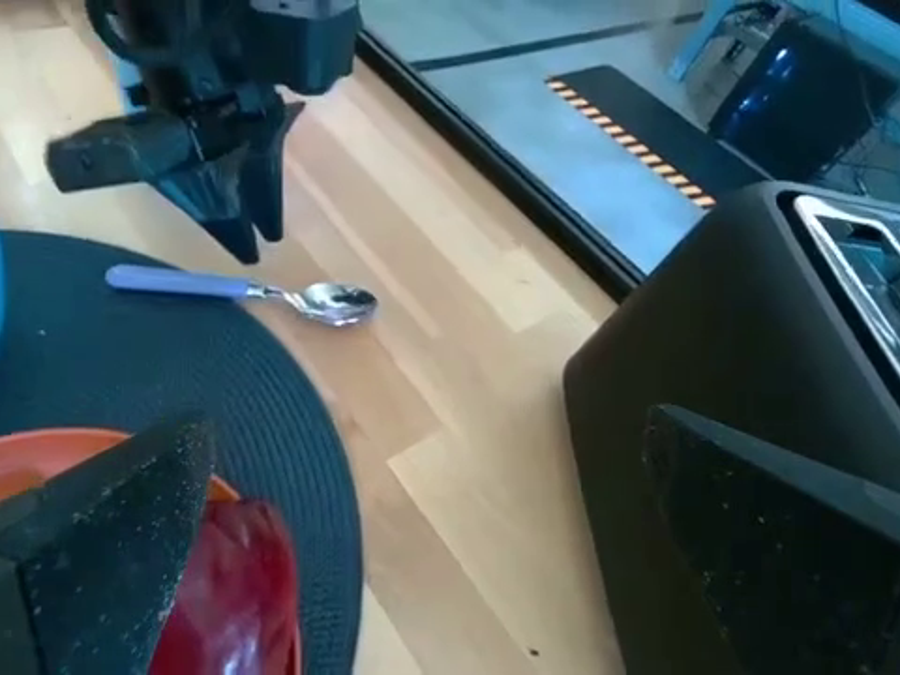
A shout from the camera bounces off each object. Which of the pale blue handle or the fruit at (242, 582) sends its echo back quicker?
The fruit
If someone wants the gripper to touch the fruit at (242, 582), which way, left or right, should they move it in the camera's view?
Left
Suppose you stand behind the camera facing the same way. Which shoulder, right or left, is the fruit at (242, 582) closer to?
Left
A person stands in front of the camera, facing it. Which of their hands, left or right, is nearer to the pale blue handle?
Right
